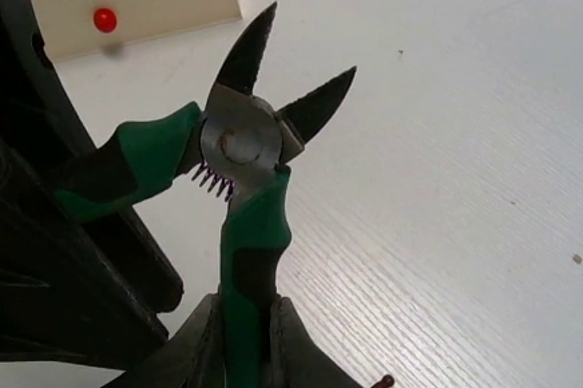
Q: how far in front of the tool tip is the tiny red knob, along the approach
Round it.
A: Around 13 inches to go.
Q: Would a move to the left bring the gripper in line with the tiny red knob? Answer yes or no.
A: yes
